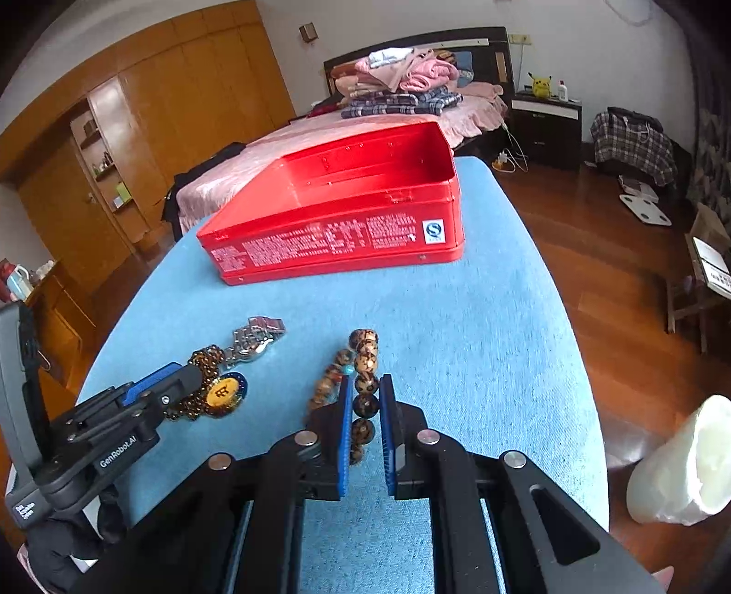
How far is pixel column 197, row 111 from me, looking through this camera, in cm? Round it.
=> 224 centimetres
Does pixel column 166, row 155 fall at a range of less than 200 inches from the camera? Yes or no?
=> yes
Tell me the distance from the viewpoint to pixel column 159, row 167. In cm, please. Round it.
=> 219 centimetres
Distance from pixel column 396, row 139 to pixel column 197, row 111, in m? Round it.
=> 3.28 metres
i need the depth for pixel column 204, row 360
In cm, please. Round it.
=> 18 centimetres
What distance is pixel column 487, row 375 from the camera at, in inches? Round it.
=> 6 inches
